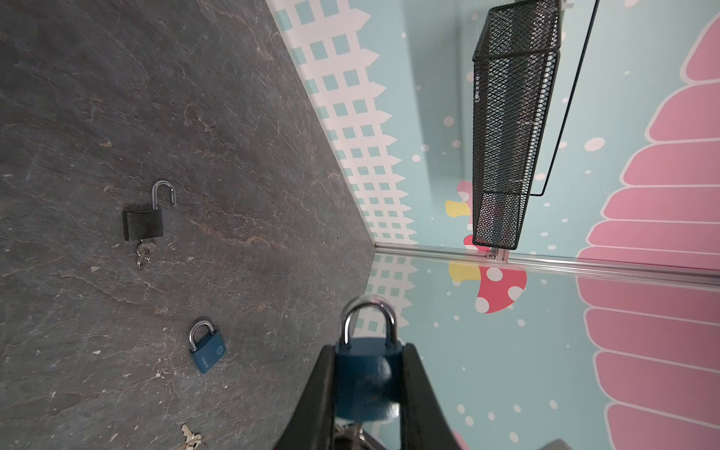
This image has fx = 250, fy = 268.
Adding atmospheric haze in post, where far objects fade toward gray, which of the silver shackle at column 381, row 302 or the blue padlock at column 208, row 350 would fade more toward gray?
1: the silver shackle 2: the blue padlock
Answer: 2
If a gradient fades the image to black at its top edge, which of the blue padlock at column 208, row 350 or the black padlock at column 141, row 222 would be dimmed more?
1: the black padlock 2: the blue padlock
Answer: 1
Reading the image from its top edge downward, does the black padlock at column 141, row 222 come before the silver shackle at column 381, row 302?
1: yes 2: no
Answer: 1
Seen by the camera, which item is not farther left, the silver shackle at column 381, row 302 or the black padlock at column 141, row 222?
1: the black padlock 2: the silver shackle
Answer: 2
If a background remover erased everything farther away than the nearer of the blue padlock at column 208, row 350 and the silver shackle at column 381, row 302, would the blue padlock at column 208, row 350 be erased?
1: no 2: yes
Answer: 2
To push the black padlock at column 141, row 222 away from the silver shackle at column 381, row 302, which side of the black padlock at column 141, row 222 does my hand go on, right or left, from the camera's view?
1: left 2: right
Answer: 2
